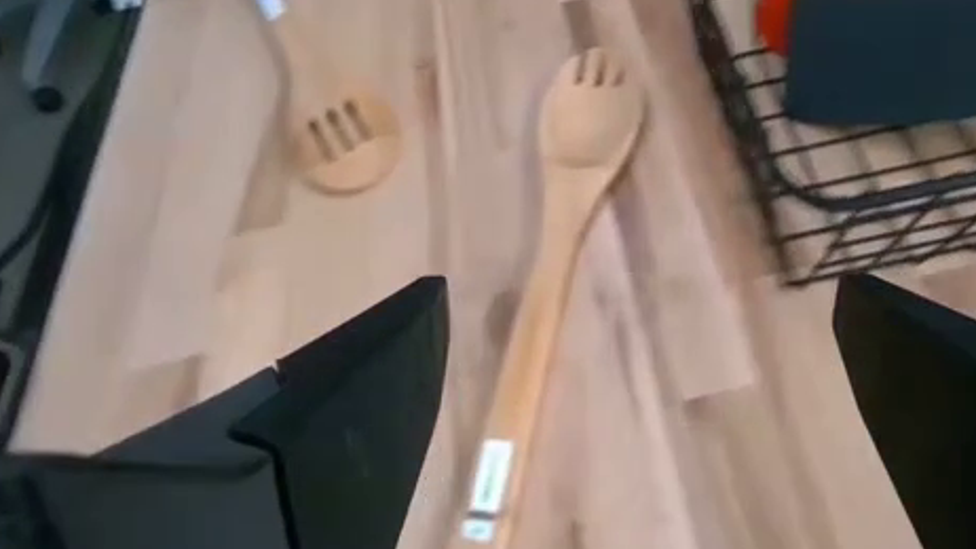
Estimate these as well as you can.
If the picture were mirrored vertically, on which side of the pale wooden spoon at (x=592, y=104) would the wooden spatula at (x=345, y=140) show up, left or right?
left
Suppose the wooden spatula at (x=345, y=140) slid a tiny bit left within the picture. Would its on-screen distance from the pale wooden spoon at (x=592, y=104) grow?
yes
